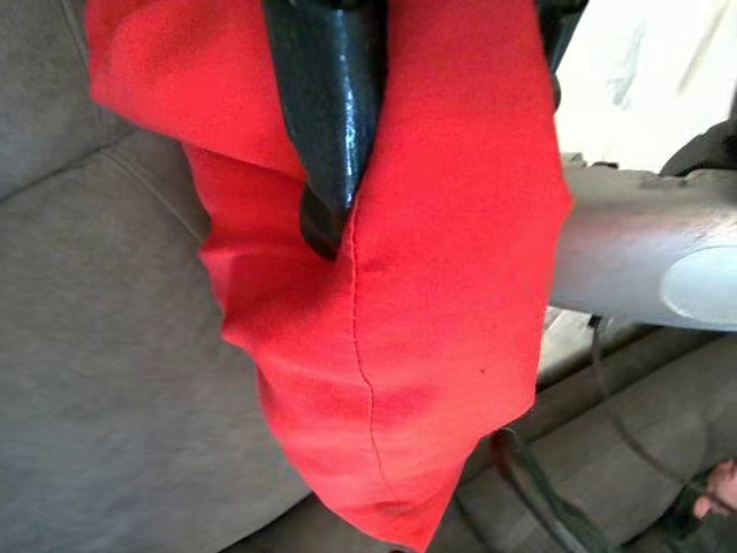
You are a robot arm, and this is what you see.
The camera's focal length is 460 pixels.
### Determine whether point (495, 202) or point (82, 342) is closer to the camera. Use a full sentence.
Of point (495, 202) and point (82, 342), the shallower in depth is point (495, 202).

